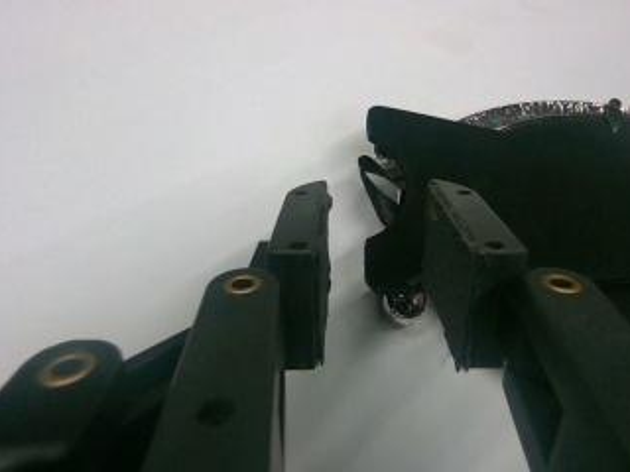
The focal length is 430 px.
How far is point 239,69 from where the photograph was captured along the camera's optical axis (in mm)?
180

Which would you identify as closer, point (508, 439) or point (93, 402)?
point (93, 402)

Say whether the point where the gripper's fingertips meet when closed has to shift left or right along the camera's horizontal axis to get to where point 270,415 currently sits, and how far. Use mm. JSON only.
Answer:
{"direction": "left", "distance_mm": 19}

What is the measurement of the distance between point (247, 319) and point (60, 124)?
13.1 centimetres

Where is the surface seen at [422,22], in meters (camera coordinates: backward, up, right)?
(-0.210, 0.107, 0.054)

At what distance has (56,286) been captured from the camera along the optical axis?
122mm

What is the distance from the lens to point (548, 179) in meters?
0.142

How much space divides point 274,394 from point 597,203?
13.7 centimetres

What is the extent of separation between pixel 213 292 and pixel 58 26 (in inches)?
7.07

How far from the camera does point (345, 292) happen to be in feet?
0.376

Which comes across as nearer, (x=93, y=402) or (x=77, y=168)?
(x=93, y=402)

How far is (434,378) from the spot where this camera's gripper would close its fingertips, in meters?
0.045

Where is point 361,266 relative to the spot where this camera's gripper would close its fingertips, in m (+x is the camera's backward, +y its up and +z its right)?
(-0.014, -0.013, -0.001)

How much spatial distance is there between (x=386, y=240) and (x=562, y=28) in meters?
0.190

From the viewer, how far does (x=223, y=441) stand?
0.047m

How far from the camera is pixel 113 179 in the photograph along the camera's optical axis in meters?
0.143

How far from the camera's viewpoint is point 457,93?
17.8 cm

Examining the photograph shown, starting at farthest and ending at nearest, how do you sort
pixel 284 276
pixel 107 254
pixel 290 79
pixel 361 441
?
pixel 290 79 > pixel 107 254 > pixel 361 441 > pixel 284 276

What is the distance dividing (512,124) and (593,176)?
0.117 feet

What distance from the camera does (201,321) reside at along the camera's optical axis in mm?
66

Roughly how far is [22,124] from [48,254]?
59mm

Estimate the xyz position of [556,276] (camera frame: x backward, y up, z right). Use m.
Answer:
(-0.074, -0.007, 0.044)

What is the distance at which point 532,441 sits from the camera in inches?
2.55

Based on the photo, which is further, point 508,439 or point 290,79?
point 290,79

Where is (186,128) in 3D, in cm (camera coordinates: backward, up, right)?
(-15.9, 3.9, -4.6)

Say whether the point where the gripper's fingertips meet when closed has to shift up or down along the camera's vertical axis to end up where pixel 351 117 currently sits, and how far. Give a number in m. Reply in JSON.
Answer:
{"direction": "up", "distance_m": 0.042}

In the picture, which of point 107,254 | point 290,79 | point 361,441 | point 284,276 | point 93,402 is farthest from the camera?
point 290,79
